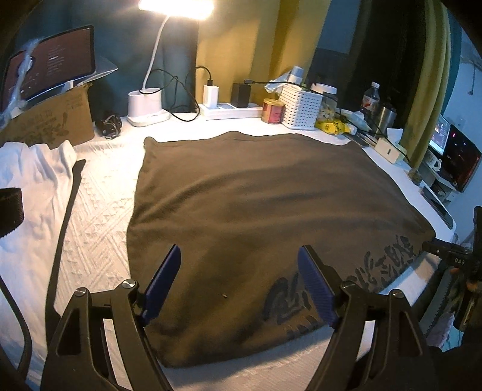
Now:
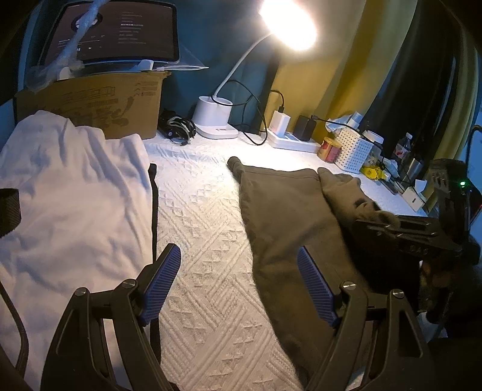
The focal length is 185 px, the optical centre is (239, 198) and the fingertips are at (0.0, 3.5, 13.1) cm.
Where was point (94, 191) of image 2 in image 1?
[39, 188]
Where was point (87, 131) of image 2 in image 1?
[36, 148]
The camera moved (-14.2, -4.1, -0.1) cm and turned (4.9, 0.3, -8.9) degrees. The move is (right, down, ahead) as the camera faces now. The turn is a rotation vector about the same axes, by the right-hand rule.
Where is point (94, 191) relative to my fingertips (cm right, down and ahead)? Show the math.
Same point in image 1: (39, 188)
Lens distortion: too large to triangulate
Depth ≈ 15.3 cm
Right of the camera ≈ -15.5 cm
Down from the camera ≈ -0.8 cm
From the fingertips = (right, down, depth) - fingertips = (-15.5, -0.8, 15.3) - (0.0, 3.5, 13.1) = (-15.5, -4.3, 2.2) cm
Between the fingers? no
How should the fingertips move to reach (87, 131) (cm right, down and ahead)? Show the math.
Same point in image 1: (36, 148)
Lens distortion: too large to triangulate
Depth ≈ 16.7 cm
Right of the camera ≈ -19.7 cm
Down from the camera ≈ -8.7 cm
From the fingertips = (right, down, depth) - fingertips = (-19.7, -8.7, 16.7) - (0.0, 3.5, 13.1) = (-19.7, -12.2, 3.6) cm
Between the fingers? no
